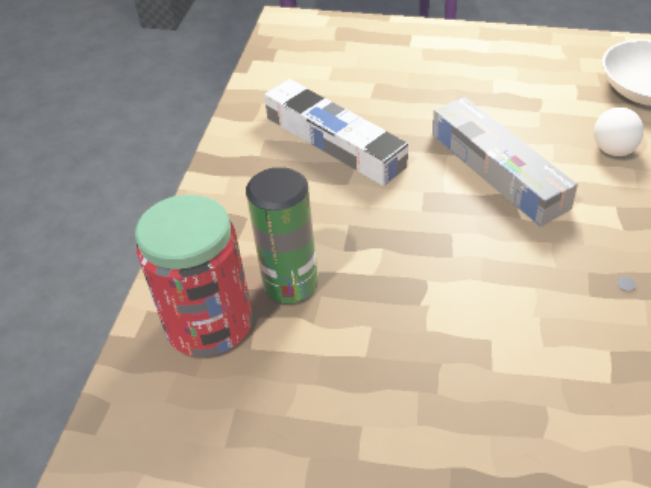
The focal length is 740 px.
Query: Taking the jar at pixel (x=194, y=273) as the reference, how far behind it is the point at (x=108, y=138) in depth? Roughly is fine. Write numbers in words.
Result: fifty-six inches
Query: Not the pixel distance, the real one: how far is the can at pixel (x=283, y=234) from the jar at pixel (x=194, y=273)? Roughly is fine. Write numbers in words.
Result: three inches
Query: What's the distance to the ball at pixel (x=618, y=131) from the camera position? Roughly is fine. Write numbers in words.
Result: thirty-one inches
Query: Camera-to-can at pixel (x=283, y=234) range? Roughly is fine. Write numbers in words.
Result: twenty-five inches
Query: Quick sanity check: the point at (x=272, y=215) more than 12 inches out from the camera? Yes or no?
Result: yes
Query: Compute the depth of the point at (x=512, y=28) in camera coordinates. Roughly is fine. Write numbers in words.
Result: forty-one inches
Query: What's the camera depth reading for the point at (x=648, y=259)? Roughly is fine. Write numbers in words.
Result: twenty-nine inches
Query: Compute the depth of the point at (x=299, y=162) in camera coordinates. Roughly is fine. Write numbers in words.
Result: thirty-four inches
